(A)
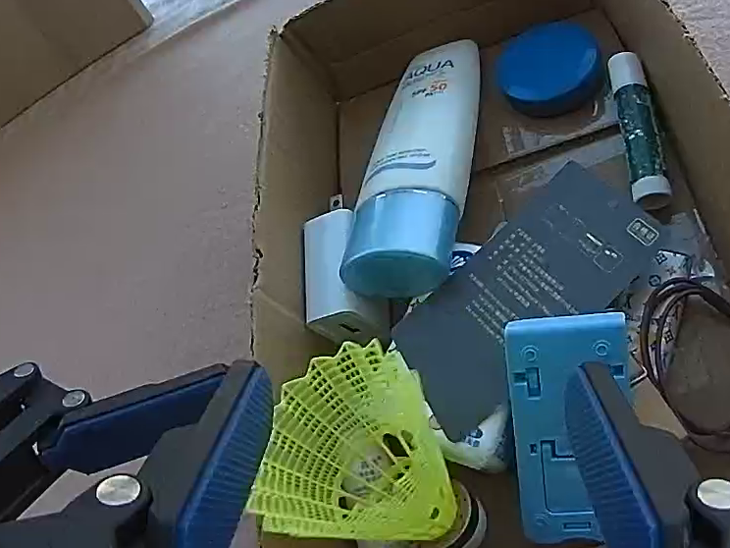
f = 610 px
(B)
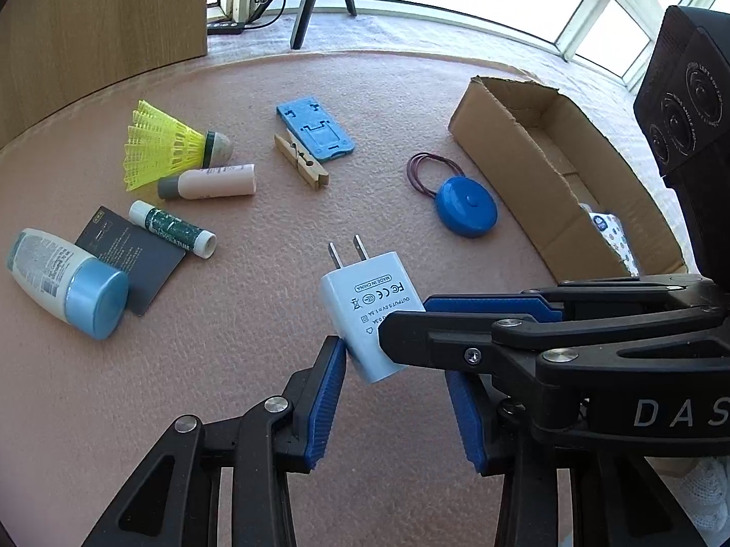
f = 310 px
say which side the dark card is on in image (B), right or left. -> Left
